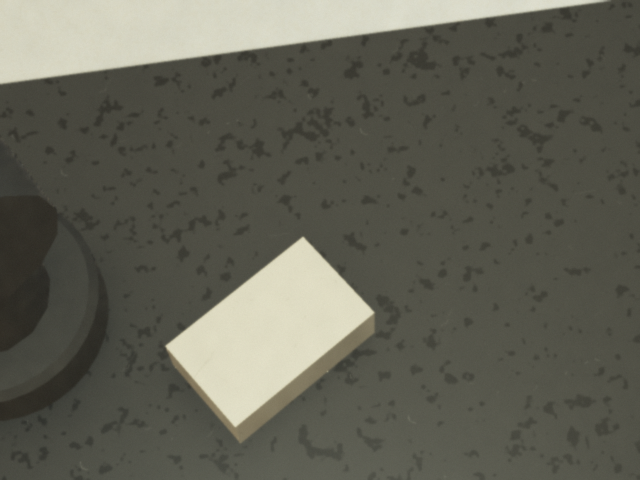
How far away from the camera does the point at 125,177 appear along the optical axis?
732mm

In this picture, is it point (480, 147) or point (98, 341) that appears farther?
point (480, 147)

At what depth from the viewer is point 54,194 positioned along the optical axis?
72.9cm

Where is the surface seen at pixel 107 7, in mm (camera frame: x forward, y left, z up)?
(1522, 231, 252)

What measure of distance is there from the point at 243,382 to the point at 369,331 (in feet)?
0.230

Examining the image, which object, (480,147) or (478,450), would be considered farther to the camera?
(480,147)

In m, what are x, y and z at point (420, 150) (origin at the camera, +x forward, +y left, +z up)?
(0.731, -0.052, 0.047)

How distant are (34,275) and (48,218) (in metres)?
0.087

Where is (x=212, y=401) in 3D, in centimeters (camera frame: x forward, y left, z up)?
(65.4, 5.0, -7.5)

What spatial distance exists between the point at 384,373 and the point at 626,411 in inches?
4.61

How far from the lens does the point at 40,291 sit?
65.2cm

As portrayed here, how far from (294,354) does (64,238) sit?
0.414ft

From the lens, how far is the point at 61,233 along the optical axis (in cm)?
68.2

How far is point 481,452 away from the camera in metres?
0.665

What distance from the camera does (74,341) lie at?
66.0 cm

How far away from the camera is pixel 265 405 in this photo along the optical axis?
65.4cm

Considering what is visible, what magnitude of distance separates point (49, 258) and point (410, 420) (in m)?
0.191

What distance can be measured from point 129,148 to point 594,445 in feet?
0.927

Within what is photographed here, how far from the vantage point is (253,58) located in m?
0.758

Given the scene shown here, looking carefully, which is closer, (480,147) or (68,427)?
(68,427)

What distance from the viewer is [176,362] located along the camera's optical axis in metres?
0.670
